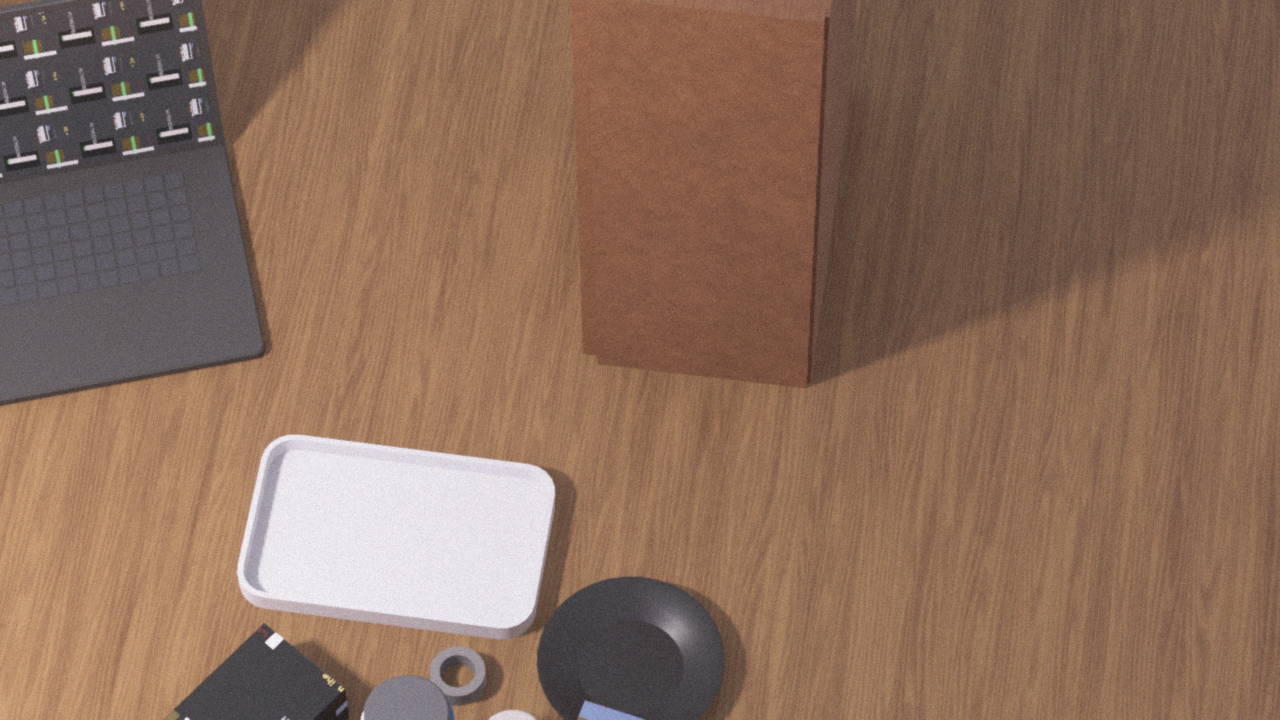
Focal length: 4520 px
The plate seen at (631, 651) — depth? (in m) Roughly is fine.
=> Estimated at 4.0 m.
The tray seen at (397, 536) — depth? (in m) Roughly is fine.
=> Estimated at 4.1 m.
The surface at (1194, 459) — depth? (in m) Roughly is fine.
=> Estimated at 4.1 m.
